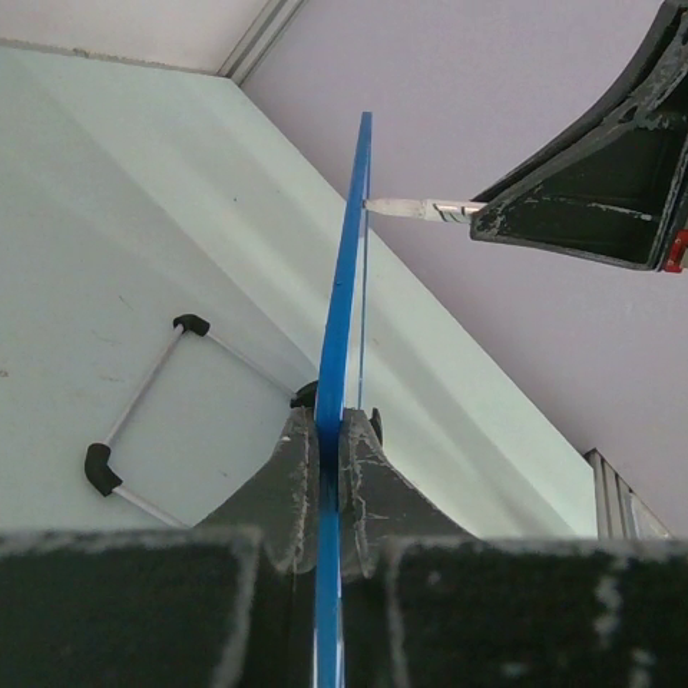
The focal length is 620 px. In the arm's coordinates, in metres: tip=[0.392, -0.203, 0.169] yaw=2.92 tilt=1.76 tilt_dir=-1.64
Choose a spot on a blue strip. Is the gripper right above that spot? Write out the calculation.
Blue strip: at (330, 390)
Going straight down, the gripper lands at: (46, 682)
Offset right in the picture ≈ -0.009 m, after correcting for the viewing angle (in raw pixels, the point is right of the landing spot)
Offset up in the picture ≈ -0.004 m
Picture right, in the arm's axes = (cos(yaw), sin(yaw)) = (cos(2.92), sin(2.92)) = (-0.976, 0.220)
Picture up, in the arm's axes = (-sin(yaw), cos(yaw)) = (-0.220, -0.976)
Move = offset right · picture right + offset up · picture up = -0.009 · (-0.976, 0.220) + (-0.004) · (-0.220, -0.976) = (0.010, 0.002) m
Goal = tip + move = (0.392, -0.203) + (0.010, 0.002) = (0.402, -0.201) m
Distance to move = √(0.010² + 0.002²) = 0.010 m
Lined up (within 0.02 m)? 0.010 < 0.02, so yes
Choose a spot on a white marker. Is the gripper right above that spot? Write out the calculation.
White marker: at (440, 211)
Going straight down, the gripper lands at: (46, 682)
Offset right in the picture ≈ 0.049 m
Offset up in the picture ≈ 0.165 m
Picture right, in the arm's axes = (cos(yaw), sin(yaw)) = (cos(2.92), sin(2.92)) = (-0.976, 0.220)
Picture up, in the arm's axes = (-sin(yaw), cos(yaw)) = (-0.220, -0.976)
Move = offset right · picture right + offset up · picture up = 0.049 · (-0.976, 0.220) + 0.165 · (-0.220, -0.976) = (-0.084, -0.150) m
Goal = tip + move = (0.392, -0.203) + (-0.084, -0.150) = (0.308, -0.353) m
Distance to move = √((-0.084)² + (-0.150)²) = 0.172 m
Lined up (within 0.02 m)? 0.172 ≥ 0.02, so no
